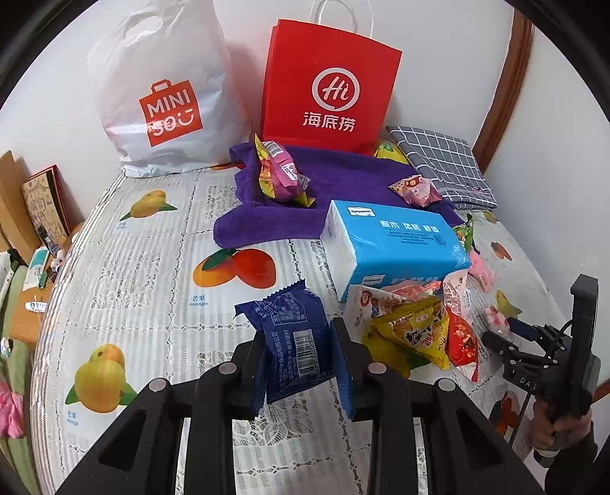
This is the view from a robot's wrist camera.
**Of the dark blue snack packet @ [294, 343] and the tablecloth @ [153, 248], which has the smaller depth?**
The dark blue snack packet is closest.

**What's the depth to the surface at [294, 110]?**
That's 13.2 inches.

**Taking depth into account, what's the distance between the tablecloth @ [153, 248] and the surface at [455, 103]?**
That's roughly 30.4 inches.

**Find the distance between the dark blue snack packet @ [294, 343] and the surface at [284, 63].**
About 15.2 inches, straight-line.

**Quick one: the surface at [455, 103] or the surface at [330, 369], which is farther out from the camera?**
It's the surface at [455, 103].

